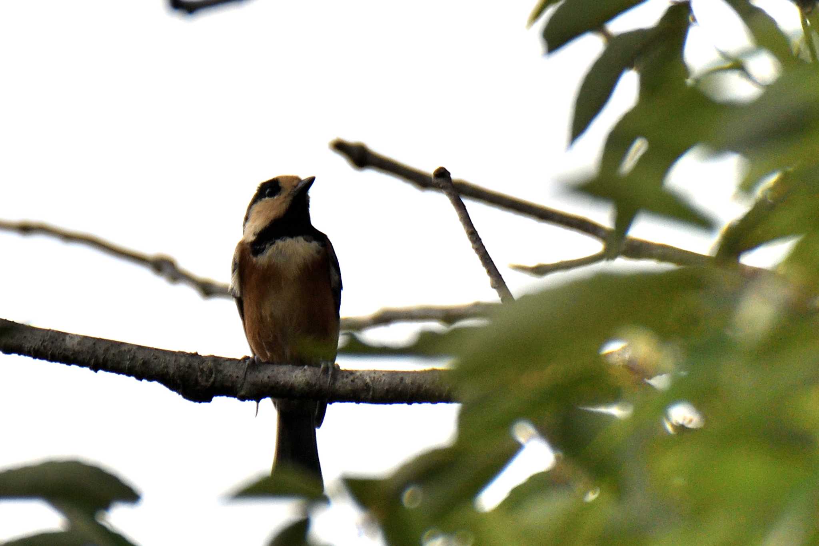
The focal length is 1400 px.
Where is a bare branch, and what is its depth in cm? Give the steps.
Location: (526, 207)
Opposite edges: (330, 145), (762, 269)
Size in the image = sqrt((762 - 330)^2 + (269 - 145)^2) = 449 px
Real size ≈ 20.0 cm
Distance from the camera = focal length * real size / size in the image = 1400 * 20.0 / 449 = 62.4 cm
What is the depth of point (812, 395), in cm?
43.2
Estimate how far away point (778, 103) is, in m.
0.440
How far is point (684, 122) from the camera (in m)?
0.462
